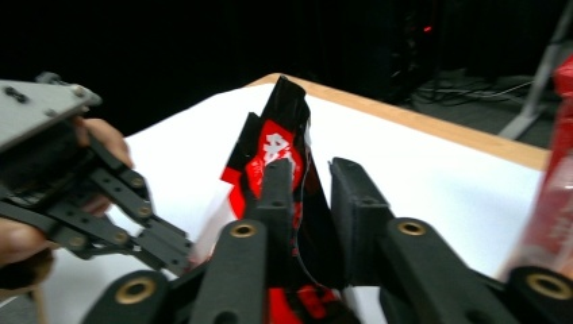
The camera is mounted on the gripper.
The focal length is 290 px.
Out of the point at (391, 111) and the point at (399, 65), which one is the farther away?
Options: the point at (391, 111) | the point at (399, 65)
the point at (399, 65)
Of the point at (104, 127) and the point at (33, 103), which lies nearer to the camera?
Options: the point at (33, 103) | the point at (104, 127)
the point at (33, 103)
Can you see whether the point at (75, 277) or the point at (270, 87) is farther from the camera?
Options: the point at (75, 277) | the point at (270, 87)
the point at (270, 87)
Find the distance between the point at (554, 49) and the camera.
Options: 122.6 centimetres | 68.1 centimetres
122.6 centimetres
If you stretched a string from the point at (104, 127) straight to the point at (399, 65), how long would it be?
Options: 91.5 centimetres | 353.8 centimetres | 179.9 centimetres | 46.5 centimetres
179.9 centimetres
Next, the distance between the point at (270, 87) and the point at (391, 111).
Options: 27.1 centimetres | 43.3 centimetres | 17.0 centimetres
27.1 centimetres
